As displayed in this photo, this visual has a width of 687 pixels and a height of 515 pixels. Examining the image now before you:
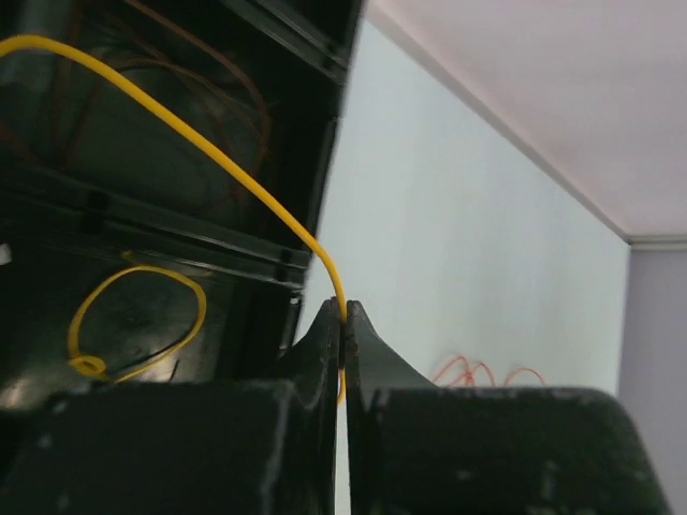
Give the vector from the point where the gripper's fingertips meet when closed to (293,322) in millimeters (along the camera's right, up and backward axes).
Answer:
(-32, -22, -118)

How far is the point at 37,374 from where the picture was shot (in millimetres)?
209

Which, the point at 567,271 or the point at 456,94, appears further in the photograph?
the point at 567,271

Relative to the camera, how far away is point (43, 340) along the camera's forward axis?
21.0 centimetres

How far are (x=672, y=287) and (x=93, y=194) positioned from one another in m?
1.042

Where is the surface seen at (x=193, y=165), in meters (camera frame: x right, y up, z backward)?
(-0.097, 0.060, -0.264)

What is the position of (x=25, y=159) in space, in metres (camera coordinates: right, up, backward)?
(-0.111, 0.035, -0.142)

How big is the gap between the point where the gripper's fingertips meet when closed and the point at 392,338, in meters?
0.247

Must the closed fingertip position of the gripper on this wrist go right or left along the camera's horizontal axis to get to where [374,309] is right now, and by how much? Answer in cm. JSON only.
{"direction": "right", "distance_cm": 2.6}

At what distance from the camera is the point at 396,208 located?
39.0cm

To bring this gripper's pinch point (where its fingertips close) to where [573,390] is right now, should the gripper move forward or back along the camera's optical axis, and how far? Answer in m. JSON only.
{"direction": "back", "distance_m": 0.114}

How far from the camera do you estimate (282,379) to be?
81 mm

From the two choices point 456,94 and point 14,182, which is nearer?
point 14,182

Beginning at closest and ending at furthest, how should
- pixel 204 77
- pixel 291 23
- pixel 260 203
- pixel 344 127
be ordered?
pixel 291 23 < pixel 204 77 < pixel 260 203 < pixel 344 127

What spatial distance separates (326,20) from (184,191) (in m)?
0.165

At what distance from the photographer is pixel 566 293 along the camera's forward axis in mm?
645

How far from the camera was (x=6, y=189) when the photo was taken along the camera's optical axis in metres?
0.139

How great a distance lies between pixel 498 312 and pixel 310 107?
356 mm

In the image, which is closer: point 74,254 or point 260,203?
point 74,254

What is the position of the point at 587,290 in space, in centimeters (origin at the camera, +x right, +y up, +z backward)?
(40.6, -5.0, -70.3)

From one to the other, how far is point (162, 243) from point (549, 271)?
1.858ft

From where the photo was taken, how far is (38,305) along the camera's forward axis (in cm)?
20.9

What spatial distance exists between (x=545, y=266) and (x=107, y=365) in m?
0.556

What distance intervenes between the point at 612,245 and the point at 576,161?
26.0cm

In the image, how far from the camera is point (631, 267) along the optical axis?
36.15 inches

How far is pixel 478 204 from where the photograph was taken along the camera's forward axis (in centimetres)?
48.0

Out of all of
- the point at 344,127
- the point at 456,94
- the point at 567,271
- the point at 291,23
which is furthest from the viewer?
the point at 567,271
